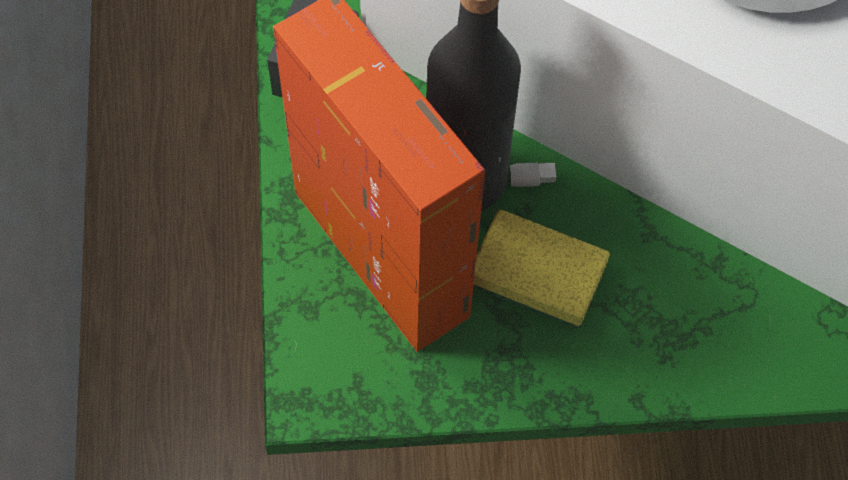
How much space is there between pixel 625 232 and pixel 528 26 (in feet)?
0.732

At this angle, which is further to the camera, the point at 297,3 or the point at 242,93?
the point at 242,93

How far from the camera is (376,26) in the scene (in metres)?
1.417

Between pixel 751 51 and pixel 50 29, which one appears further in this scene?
pixel 50 29

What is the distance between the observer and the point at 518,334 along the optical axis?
1340mm

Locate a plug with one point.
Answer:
(531, 174)

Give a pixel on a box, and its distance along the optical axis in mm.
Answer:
[380, 170], 1119 mm

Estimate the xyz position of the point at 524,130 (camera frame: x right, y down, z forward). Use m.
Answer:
(0.093, -0.101, 1.421)

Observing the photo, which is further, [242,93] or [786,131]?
[242,93]

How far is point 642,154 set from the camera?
134.0 centimetres

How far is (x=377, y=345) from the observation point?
4.374ft

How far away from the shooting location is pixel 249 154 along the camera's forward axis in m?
2.264

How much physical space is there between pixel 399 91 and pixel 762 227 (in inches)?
15.02

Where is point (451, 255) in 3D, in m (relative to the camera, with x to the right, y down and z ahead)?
(0.021, 0.012, 1.197)

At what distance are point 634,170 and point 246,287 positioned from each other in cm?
92.1

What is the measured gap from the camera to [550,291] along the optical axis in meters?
1.327

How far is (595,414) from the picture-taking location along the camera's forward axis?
1308 mm

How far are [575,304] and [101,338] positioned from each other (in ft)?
3.278

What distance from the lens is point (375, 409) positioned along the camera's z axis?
1.308m
